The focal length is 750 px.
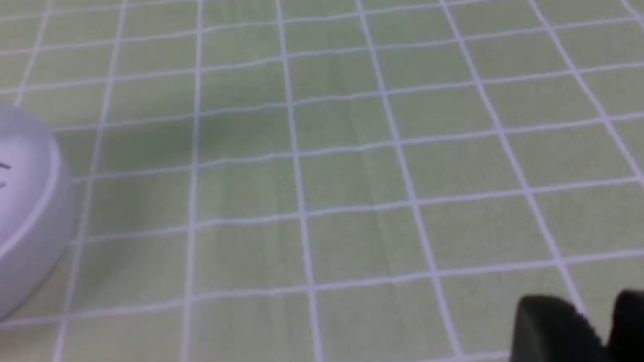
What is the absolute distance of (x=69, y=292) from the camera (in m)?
0.300

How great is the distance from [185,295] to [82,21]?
9.22 inches

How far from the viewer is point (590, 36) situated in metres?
0.403

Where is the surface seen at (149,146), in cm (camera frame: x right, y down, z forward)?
(-8.4, -1.7, 36.4)

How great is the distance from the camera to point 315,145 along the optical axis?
1.165 feet

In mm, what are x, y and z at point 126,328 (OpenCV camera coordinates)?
(-74, 56, 285)

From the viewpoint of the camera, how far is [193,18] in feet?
1.472

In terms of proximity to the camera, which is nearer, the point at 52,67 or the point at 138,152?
the point at 138,152

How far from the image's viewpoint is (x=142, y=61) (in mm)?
419

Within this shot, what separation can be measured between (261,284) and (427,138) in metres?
0.111

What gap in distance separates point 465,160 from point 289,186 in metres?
0.081

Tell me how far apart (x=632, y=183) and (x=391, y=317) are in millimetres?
124

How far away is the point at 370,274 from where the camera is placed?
0.296 metres

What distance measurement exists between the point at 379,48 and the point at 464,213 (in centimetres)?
13.2

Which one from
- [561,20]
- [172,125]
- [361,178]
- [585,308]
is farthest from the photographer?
[561,20]

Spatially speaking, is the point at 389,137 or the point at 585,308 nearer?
the point at 585,308

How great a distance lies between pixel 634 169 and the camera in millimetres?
328

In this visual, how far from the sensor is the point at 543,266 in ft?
0.959

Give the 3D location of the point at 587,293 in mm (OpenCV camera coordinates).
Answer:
(99, 42, 283)

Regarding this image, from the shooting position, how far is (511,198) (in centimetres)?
32.1

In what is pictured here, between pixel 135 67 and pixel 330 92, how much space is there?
0.372ft

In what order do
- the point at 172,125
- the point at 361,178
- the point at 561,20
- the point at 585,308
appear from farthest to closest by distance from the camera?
the point at 561,20
the point at 172,125
the point at 361,178
the point at 585,308
